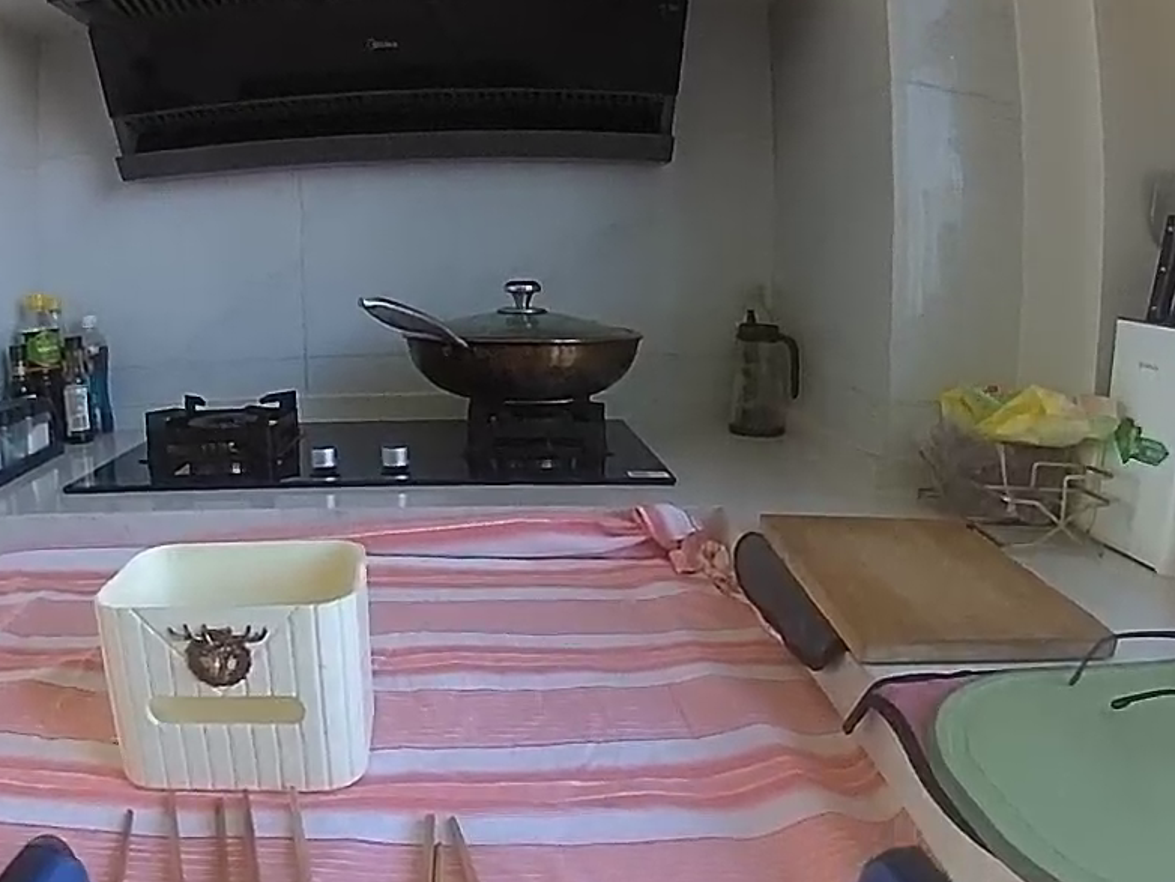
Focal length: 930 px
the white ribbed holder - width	16.4cm
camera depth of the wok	110.5cm
